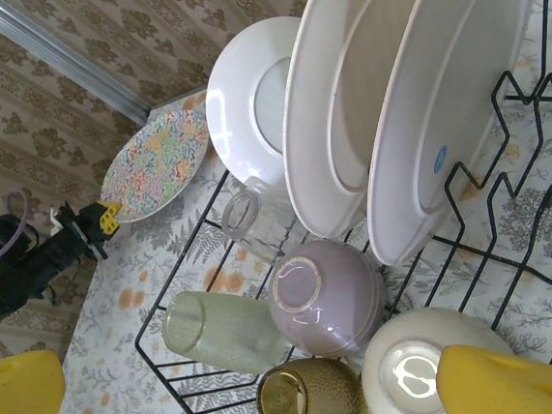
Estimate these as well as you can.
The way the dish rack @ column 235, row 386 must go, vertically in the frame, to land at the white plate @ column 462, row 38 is up.
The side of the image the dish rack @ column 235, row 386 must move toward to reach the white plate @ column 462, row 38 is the right.
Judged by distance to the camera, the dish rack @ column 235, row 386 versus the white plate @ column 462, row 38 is farther.
